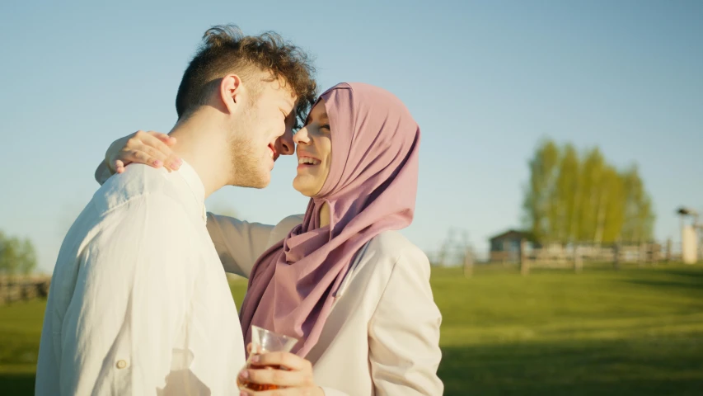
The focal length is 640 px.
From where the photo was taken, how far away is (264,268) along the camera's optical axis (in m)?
3.24

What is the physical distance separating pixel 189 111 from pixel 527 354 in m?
10.5

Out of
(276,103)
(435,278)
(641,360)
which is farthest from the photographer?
(435,278)

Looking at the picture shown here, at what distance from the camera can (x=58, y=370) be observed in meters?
2.20

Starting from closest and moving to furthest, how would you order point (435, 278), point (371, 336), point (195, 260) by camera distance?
point (195, 260), point (371, 336), point (435, 278)

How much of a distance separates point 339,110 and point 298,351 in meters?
1.09

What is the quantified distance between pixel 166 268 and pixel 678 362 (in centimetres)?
1097

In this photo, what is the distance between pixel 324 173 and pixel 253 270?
710mm

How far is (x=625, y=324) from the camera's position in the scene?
1627 cm

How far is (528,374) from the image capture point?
33.7 ft

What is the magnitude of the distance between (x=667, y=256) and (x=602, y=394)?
30.2 m

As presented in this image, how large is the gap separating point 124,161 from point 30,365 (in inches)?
442

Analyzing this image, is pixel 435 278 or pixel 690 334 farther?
pixel 435 278

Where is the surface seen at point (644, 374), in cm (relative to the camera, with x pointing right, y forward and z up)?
(462, 1012, -278)

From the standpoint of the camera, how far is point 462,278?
87.5 ft

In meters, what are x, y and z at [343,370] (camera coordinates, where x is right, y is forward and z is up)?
(-0.03, 2.53, -0.68)

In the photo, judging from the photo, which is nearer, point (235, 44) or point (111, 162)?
point (111, 162)

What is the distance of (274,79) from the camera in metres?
3.07

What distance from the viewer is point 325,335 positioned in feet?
8.80

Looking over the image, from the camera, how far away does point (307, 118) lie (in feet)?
10.2

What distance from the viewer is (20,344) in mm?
13852

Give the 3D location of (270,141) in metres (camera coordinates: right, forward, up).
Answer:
(-0.38, 3.01, 0.26)

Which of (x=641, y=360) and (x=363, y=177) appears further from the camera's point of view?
(x=641, y=360)
